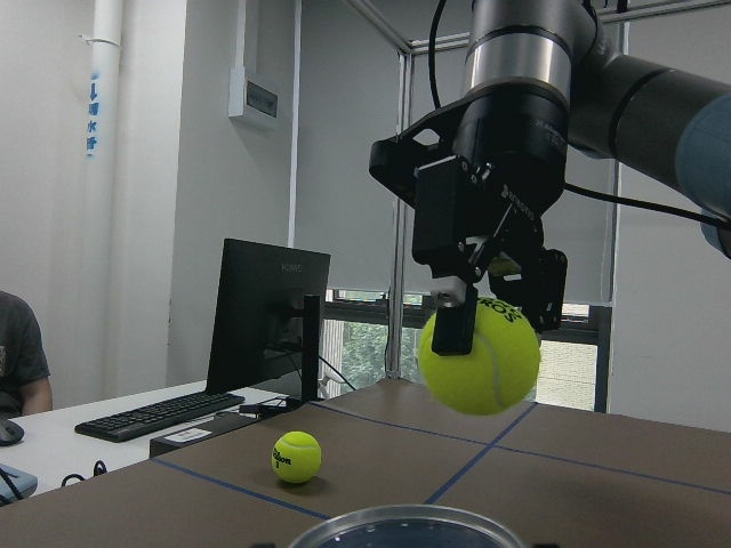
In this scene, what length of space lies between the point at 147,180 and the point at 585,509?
7.578 ft

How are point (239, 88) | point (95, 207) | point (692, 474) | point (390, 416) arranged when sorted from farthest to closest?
point (239, 88) → point (95, 207) → point (390, 416) → point (692, 474)

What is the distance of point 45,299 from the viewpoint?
2511mm

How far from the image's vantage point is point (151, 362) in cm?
242.9

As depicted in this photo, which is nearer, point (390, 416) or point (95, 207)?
point (390, 416)

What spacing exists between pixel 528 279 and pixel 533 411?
3.072 ft

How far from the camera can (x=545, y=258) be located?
356 millimetres

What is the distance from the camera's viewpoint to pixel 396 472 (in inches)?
30.99

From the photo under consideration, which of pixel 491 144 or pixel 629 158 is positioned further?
pixel 629 158

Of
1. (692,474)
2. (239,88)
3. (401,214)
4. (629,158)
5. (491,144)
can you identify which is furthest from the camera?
(239,88)

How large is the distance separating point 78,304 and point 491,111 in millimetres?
2569

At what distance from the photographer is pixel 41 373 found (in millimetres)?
1595

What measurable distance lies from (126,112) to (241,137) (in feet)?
1.810

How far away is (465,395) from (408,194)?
0.590 ft

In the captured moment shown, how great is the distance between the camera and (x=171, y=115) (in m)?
2.398

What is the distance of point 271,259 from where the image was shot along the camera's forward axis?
121.5cm

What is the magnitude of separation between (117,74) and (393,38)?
168.9cm

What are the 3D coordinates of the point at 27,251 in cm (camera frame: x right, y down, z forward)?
(-155.8, -11.3, 243.9)

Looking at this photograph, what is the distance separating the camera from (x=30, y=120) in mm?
2405

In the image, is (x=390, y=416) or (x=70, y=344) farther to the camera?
(x=70, y=344)

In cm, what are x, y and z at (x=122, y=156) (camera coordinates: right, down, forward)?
(-115.2, -56.7, 251.4)

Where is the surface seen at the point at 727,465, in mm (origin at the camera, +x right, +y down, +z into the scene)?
(612, 320, 892)

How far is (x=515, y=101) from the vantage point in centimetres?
33.3
